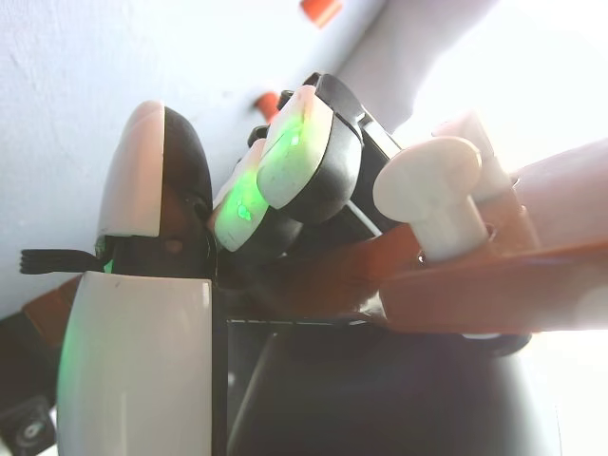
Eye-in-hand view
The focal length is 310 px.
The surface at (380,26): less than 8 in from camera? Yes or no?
No
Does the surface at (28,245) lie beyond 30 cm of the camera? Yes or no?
Yes
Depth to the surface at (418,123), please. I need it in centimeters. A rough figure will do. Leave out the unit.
37
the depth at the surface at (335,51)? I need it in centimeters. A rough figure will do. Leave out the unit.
36
